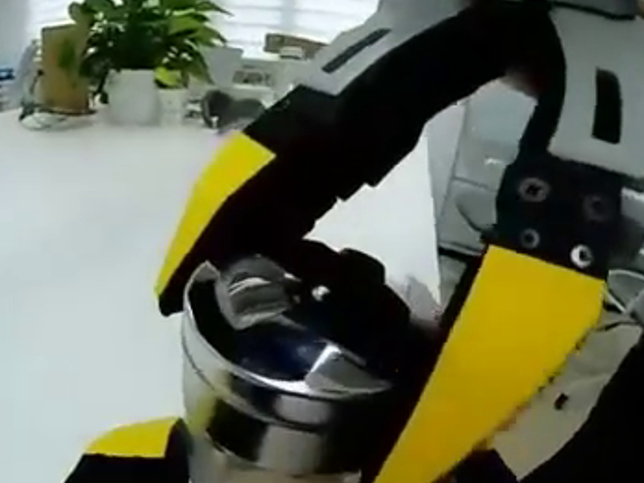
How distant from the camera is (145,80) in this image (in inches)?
28.88

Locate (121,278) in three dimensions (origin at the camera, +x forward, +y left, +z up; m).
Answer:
(0.266, 0.151, -0.028)

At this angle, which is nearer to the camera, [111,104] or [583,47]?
[583,47]

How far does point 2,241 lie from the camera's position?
268 mm

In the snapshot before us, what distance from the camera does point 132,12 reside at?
666 mm

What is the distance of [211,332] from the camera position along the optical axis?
66mm

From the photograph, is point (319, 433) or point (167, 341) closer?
point (319, 433)

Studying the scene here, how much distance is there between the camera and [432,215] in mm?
548

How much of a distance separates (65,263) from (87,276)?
3.0 cm

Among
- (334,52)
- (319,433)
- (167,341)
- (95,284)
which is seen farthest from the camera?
(95,284)

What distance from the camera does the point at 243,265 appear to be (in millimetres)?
82

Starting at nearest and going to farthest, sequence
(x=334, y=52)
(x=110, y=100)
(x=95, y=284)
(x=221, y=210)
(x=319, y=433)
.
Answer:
(x=319, y=433)
(x=221, y=210)
(x=334, y=52)
(x=95, y=284)
(x=110, y=100)

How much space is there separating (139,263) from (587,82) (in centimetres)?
30.9

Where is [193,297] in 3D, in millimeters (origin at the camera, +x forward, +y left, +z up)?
(73, 25, -11)

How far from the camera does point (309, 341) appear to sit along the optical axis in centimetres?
6.6

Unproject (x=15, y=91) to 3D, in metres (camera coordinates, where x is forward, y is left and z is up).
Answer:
(1.894, 2.056, 1.051)

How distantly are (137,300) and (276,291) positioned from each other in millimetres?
211

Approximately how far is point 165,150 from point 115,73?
0.992ft

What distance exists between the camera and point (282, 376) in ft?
0.198

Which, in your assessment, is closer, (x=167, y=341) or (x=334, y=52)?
(x=334, y=52)

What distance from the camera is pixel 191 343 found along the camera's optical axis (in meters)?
0.067

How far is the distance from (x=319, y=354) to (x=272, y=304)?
1.4 cm

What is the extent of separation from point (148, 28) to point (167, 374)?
2.529ft
